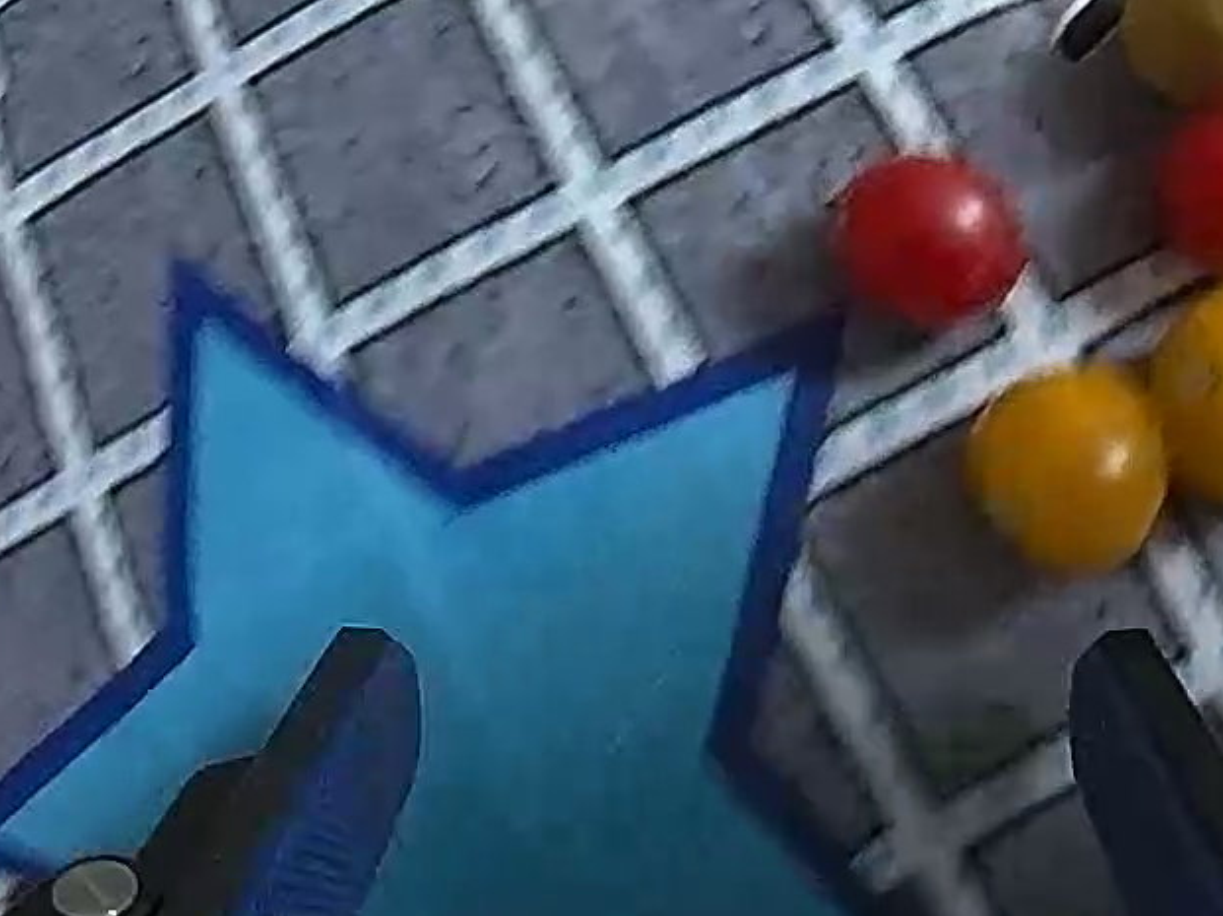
Rotate this image 180 degrees: would the red tomato at (x=932, y=245) then appear lower than the yellow cherry tomato at (x=1064, y=459)?
Yes
Suppose a robot must pull the yellow cherry tomato at (x=1064, y=459), not push it, so it lines up with the image centre. Which side of the yellow cherry tomato at (x=1064, y=459) should the gripper hold, left or right?
Left
Which way should the camera turn, right or left, for the red tomato at (x=932, y=245) to still be visible after whatever is at the centre of the current view has left the frame?
Right
If the photo were a map with north at the top, would the red tomato at (x=932, y=245) be south of the yellow cherry tomato at (x=1064, y=459)?
No
Reading the photo right to left like a line of Arabic text, do you come to the red tomato at (x=932, y=245) before or after the photo's centre?
Before
